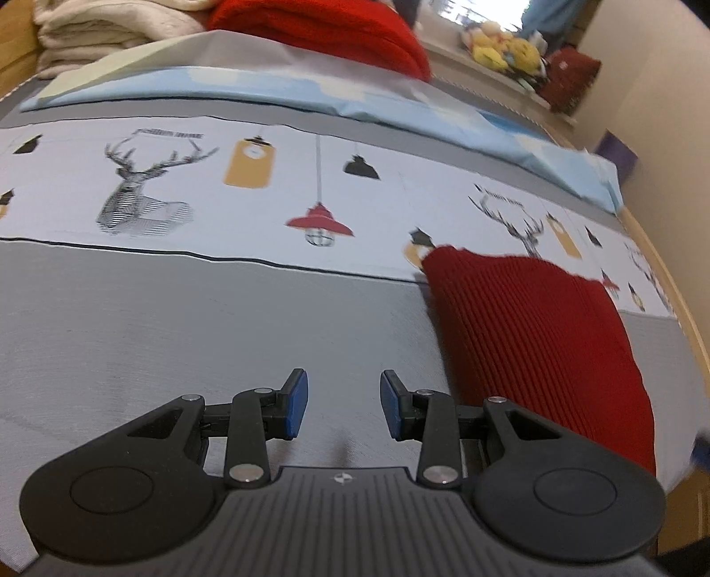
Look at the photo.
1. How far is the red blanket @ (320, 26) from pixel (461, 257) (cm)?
64.3
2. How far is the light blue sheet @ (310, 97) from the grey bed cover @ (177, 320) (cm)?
54.7
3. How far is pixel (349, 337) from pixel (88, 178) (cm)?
41.2
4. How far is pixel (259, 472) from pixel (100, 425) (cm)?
22.6
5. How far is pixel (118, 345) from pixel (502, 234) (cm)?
54.9
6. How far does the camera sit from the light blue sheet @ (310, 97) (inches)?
23.3
